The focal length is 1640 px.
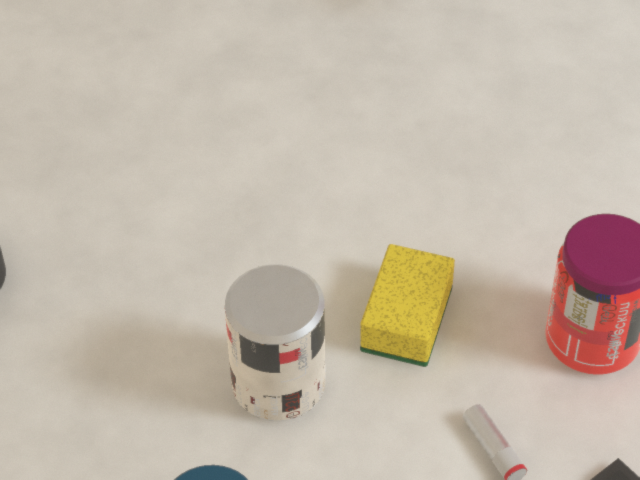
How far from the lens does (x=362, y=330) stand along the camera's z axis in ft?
4.232

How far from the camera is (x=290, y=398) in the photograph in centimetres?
124.6

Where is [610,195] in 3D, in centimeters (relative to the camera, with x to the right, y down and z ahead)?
(25.1, -3.8, 141.6)

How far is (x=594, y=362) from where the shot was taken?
1.278 m

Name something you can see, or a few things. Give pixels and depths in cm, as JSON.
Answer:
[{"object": "battery", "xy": [494, 443], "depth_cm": 123.7}, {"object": "sponge", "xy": [407, 305], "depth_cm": 129.4}]

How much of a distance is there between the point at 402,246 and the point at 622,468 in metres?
0.254

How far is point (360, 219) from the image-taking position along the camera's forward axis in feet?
4.599

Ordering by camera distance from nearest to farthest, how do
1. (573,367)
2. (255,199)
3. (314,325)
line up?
1. (314,325)
2. (573,367)
3. (255,199)

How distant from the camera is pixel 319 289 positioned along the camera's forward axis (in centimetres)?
121.8

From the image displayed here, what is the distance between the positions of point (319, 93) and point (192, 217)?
183mm

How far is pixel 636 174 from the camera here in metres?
1.431

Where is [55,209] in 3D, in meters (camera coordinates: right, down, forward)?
(-0.228, -0.026, 1.412)

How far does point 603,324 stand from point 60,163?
0.507 metres

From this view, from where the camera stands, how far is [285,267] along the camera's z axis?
122.9cm

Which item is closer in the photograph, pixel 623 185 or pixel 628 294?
pixel 628 294

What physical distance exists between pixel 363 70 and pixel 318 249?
217mm

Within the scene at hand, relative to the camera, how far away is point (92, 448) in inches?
49.55

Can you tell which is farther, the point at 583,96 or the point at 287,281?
the point at 583,96
